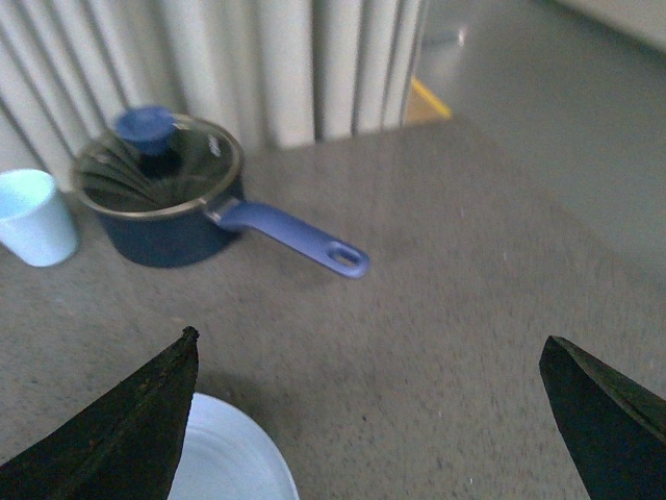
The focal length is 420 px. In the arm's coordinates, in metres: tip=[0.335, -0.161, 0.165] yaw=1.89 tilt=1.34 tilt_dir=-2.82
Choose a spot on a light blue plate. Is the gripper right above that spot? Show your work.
Light blue plate: pixel (230, 458)
Going straight down, the gripper lands: below the picture
Offset right in the picture: about -0.082 m
Offset up in the picture: about 0.063 m
Picture right, in the arm's axes = (cos(yaw), sin(yaw)) = (cos(1.89), sin(1.89)) = (-0.314, 0.949)
Picture up, in the arm's axes = (-sin(yaw), cos(yaw)) = (-0.949, -0.314)
Move = offset right * picture right + offset up * picture up = -0.082 * (-0.314, 0.949) + 0.063 * (-0.949, -0.314) = (-0.034, -0.098) m
Target = tip + move = (0.335, -0.161) + (-0.034, -0.098) = (0.301, -0.259) m
Distance to move = sqrt((-0.034)^2 + (-0.098)^2) = 0.104 m
Lined up (within 0.02 m)? 0.104 >= 0.02, so no
